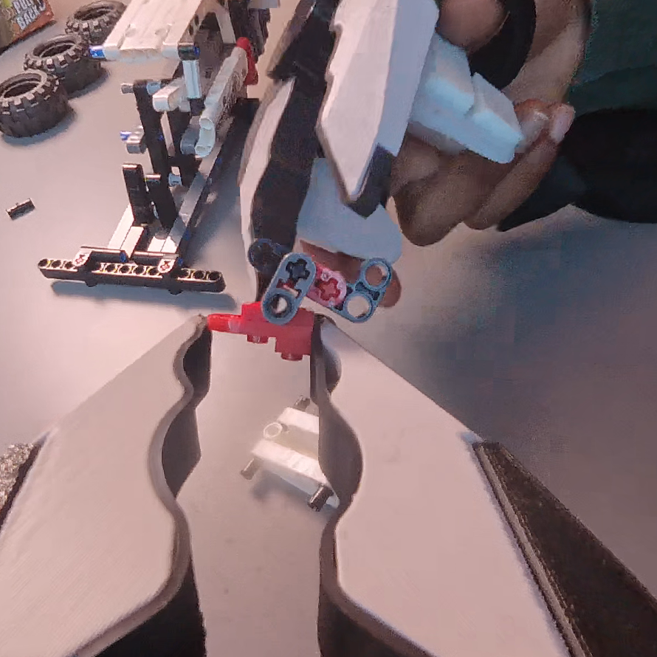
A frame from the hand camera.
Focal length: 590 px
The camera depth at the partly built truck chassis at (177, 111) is 12.3 inches.
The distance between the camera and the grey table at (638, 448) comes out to 8.4 inches.
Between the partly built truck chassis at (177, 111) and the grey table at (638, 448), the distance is 10.2 inches.
